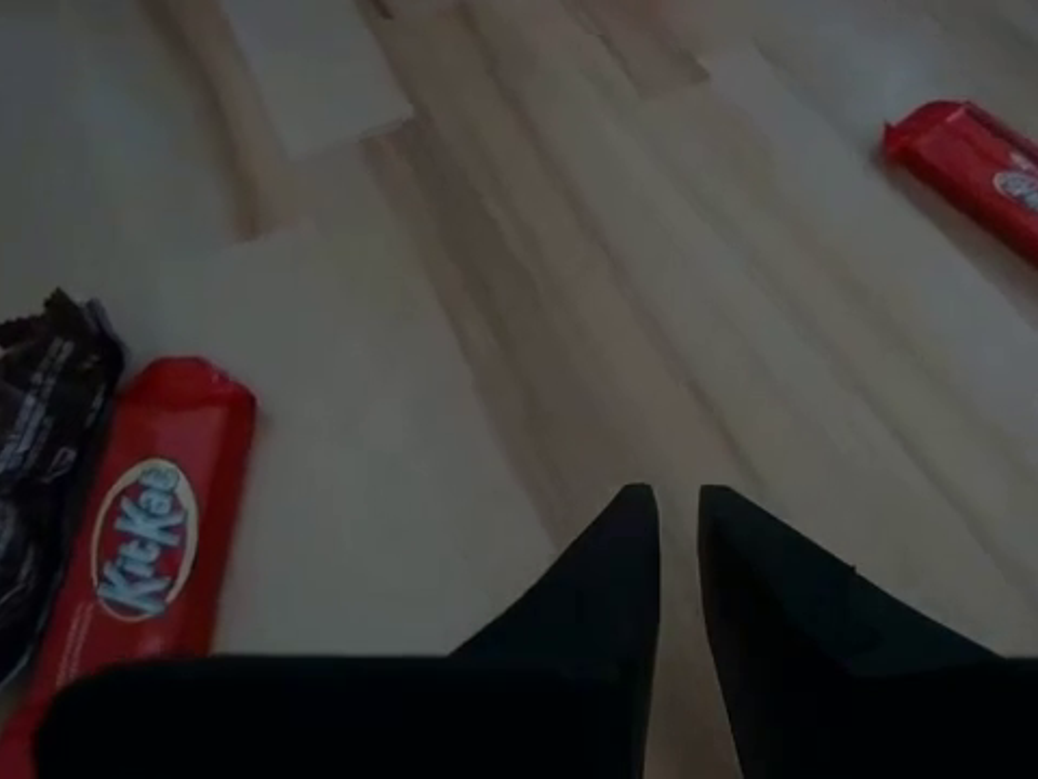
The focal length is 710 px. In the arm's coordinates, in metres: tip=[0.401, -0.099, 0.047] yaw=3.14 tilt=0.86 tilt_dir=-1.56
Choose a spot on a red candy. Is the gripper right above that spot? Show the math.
Red candy: pixel (145, 531)
Spot straight below the gripper: (669, 598)
Offset right in the image ~ -0.117 m
Offset up in the image ~ 0.012 m
Image right, in the arm's axes = (cos(yaw), sin(yaw)) = (cos(3.14), sin(3.14)) = (-1.000, 0.002)
Image up, in the arm's axes = (-sin(yaw), cos(yaw)) = (-0.002, -1.000)
Move = offset right * image right + offset up * image up = -0.117 * (-1.000, 0.002) + 0.012 * (-0.002, -1.000) = (0.117, -0.012) m
New position = tip + move = (0.401, -0.099) + (0.117, -0.012) = (0.518, -0.111) m
Length of the move = sqrt(0.117**2 + (-0.012)**2) = 0.118 m
Lined up (within 0.02 m)? 0.118 >= 0.02, so no
